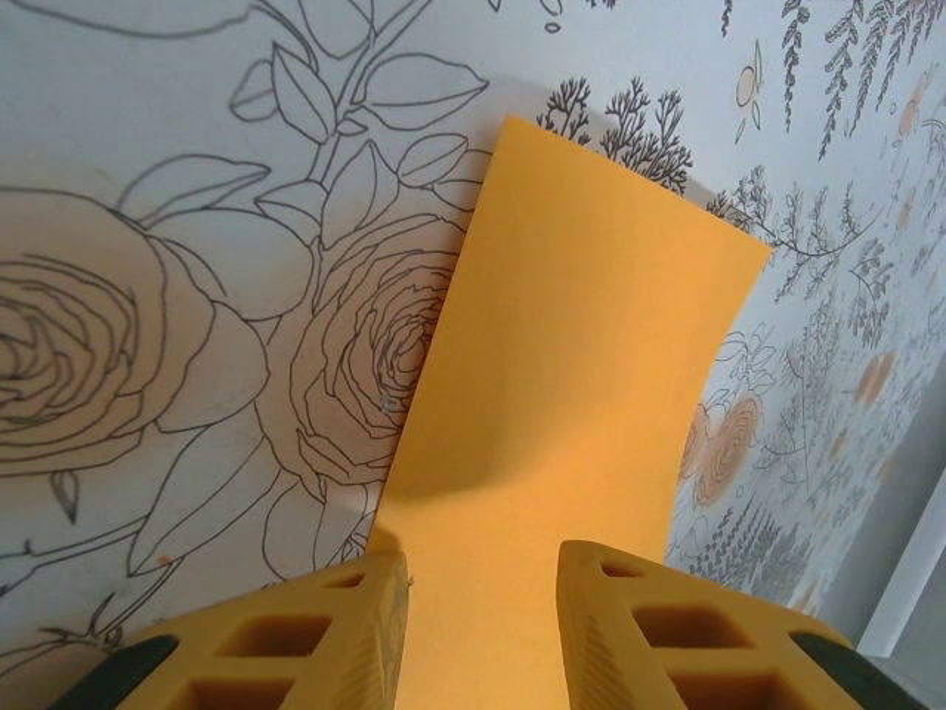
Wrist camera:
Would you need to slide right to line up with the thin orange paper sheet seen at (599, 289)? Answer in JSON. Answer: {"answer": true}
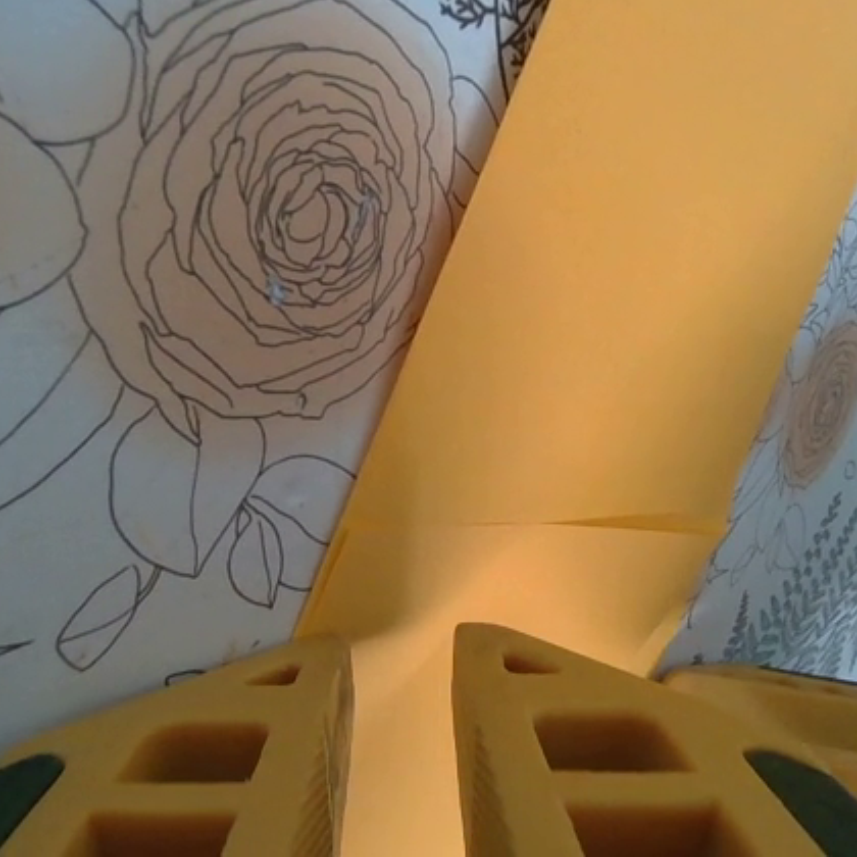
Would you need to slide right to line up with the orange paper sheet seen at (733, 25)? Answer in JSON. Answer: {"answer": true}
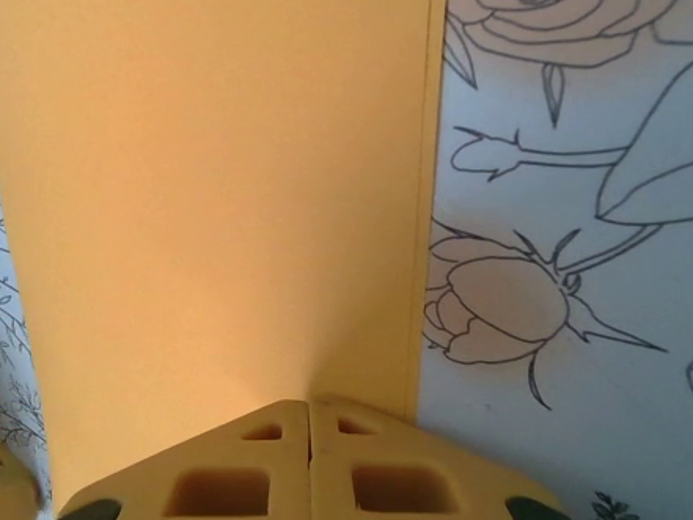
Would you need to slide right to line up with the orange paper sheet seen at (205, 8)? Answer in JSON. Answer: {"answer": false}
